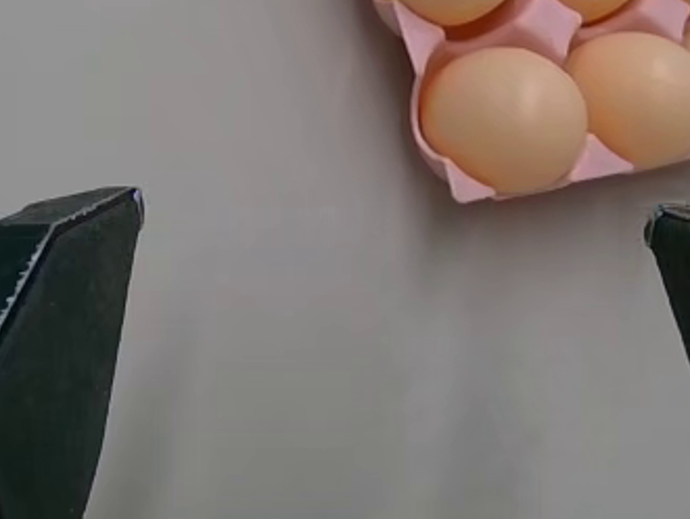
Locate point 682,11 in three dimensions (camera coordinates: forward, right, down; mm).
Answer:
(246, 104, -76)

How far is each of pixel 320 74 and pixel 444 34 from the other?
0.038 m

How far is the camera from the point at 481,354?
0.715ft

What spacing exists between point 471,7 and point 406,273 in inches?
2.85

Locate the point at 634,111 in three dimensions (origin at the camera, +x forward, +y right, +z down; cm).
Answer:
(22.1, 7.9, -4.0)

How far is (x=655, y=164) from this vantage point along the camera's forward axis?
228 millimetres

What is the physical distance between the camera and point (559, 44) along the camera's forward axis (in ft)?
0.735

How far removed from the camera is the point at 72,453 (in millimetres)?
81

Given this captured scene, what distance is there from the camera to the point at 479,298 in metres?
0.225

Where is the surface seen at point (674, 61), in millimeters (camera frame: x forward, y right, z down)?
(224, 91, -55)

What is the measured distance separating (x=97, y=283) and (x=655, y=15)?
0.208 meters

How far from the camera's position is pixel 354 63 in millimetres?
241

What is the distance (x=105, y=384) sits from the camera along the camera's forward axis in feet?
0.311

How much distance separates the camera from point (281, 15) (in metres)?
0.238

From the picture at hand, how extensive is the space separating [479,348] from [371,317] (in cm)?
3.0

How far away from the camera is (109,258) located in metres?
0.092
